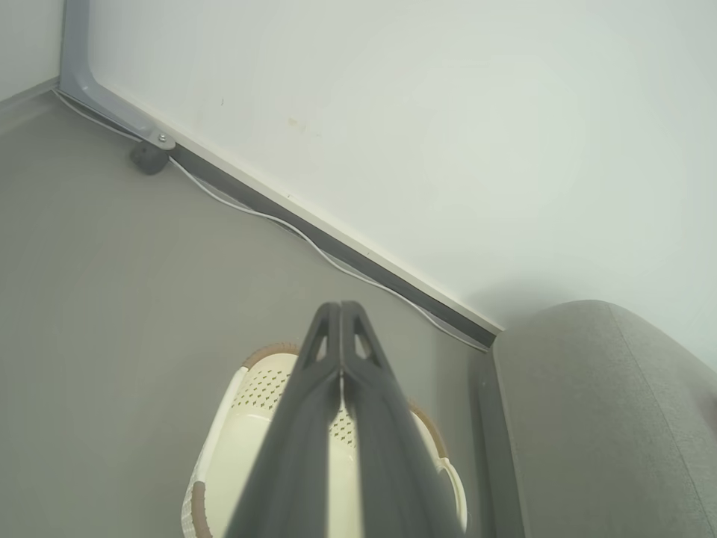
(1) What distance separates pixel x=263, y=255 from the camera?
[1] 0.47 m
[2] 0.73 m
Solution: [2] 0.73 m
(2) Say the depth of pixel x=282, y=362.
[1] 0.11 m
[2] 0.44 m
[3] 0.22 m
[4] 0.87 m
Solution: [2] 0.44 m
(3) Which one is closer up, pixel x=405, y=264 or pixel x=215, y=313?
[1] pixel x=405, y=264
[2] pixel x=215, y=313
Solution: [2] pixel x=215, y=313
